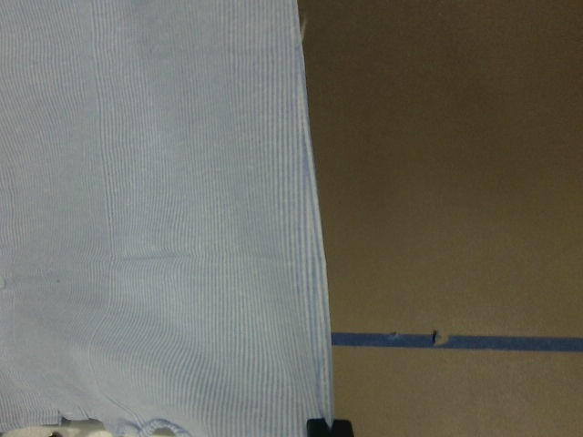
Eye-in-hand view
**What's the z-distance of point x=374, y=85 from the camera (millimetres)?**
252

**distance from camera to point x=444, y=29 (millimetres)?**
239

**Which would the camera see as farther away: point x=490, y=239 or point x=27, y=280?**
point x=27, y=280

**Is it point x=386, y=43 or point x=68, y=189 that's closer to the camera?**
point x=386, y=43

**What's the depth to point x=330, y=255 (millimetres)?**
283

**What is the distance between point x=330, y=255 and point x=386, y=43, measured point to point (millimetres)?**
136

